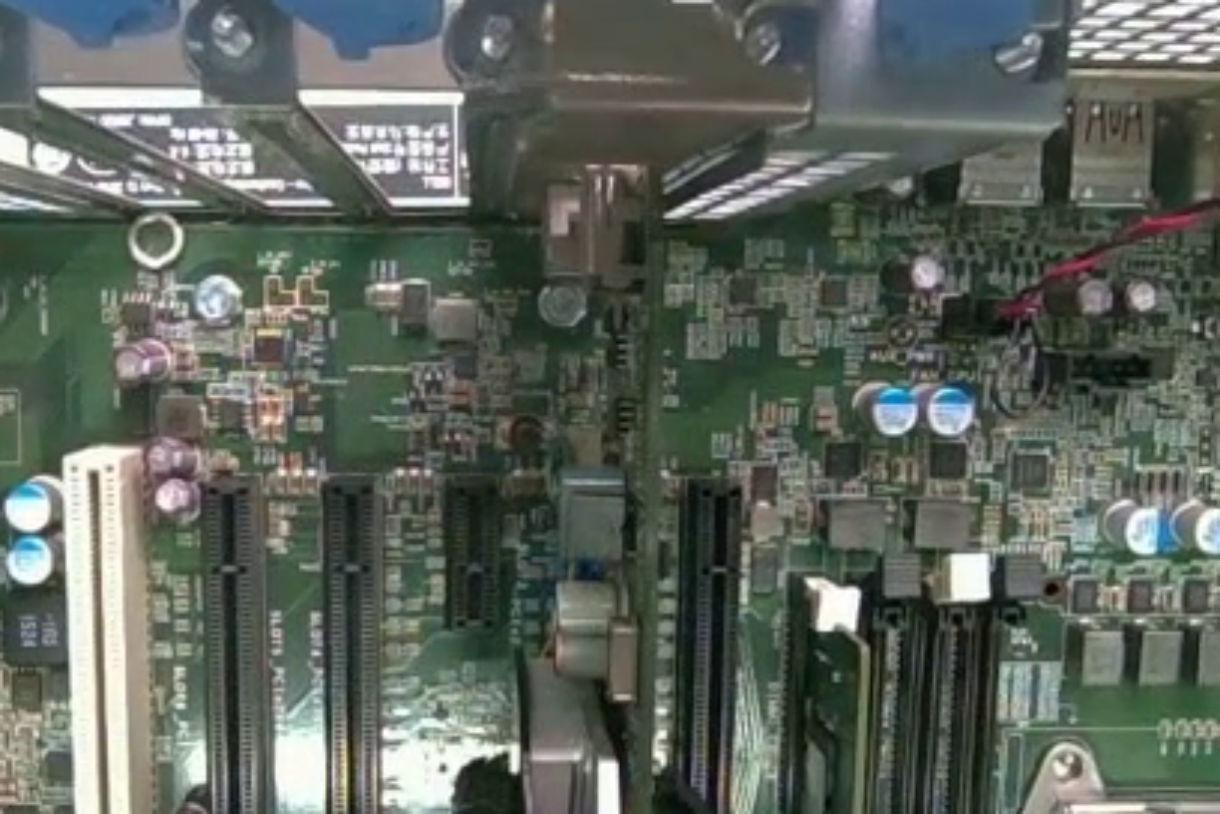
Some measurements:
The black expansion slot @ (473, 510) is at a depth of 204 millimetres.
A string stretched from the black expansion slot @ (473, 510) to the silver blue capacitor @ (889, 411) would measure 73 millimetres.
